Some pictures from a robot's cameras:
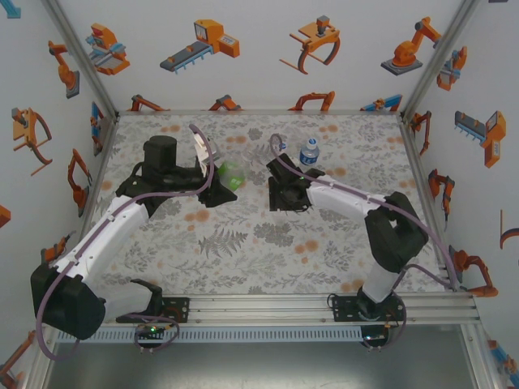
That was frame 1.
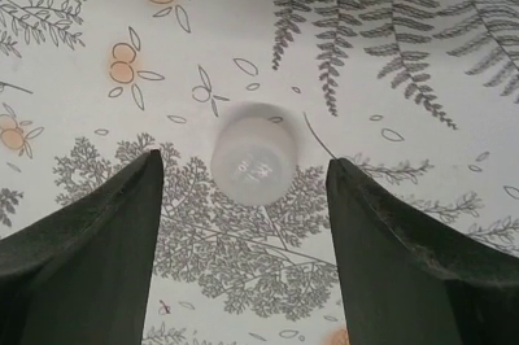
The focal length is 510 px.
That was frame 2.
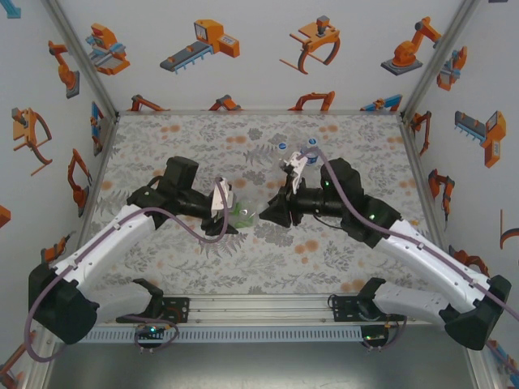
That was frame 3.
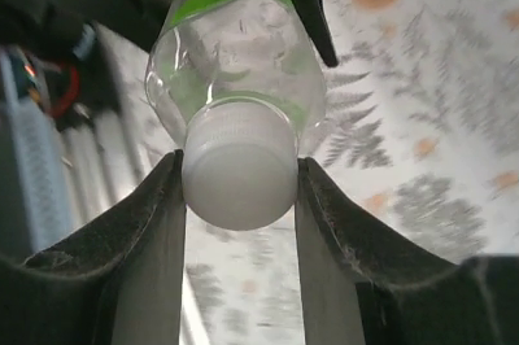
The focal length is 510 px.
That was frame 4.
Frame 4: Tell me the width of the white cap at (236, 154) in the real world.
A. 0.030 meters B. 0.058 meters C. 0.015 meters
A
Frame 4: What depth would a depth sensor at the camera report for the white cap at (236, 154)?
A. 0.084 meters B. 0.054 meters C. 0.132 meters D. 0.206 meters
C
